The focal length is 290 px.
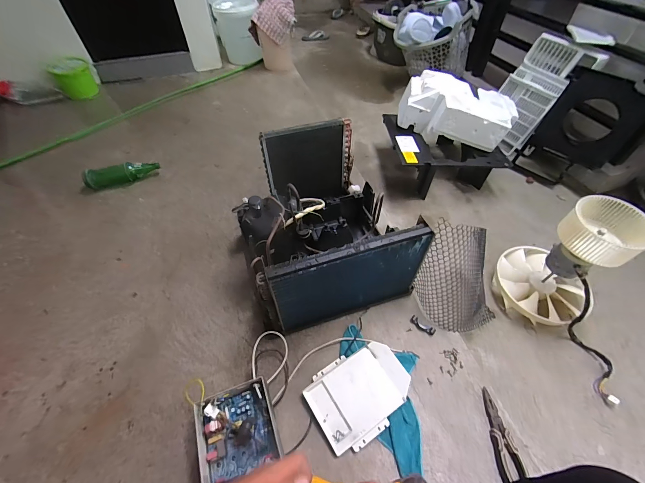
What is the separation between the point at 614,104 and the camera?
3.694 feet

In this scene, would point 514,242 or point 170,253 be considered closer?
point 170,253

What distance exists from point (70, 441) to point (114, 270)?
482mm

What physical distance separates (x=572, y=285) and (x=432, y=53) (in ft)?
4.775

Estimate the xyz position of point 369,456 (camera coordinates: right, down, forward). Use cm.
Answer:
(10.4, 47.9, 65.4)

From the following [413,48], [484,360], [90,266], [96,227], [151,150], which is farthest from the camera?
[413,48]

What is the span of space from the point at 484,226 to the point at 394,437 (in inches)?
35.35

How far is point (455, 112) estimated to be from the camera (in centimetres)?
114.6

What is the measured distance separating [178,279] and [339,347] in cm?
55.5

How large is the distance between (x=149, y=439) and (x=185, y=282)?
0.422m

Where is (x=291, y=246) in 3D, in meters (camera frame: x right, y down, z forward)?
(-0.091, 0.016, 0.872)

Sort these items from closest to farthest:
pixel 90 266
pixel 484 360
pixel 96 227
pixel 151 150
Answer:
pixel 484 360 → pixel 90 266 → pixel 96 227 → pixel 151 150

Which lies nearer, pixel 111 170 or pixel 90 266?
pixel 90 266

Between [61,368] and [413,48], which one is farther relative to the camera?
[413,48]

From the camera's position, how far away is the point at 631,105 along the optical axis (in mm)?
1102

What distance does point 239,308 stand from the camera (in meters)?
0.876

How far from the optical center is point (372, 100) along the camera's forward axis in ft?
6.331

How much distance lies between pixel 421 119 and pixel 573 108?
2.065 ft

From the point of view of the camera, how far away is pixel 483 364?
0.864 metres

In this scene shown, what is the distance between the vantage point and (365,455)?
655mm

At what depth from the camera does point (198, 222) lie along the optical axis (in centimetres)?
110.0

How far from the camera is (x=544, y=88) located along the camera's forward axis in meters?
1.359

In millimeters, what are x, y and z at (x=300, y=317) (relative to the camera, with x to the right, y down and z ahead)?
(-60, 207, 799)
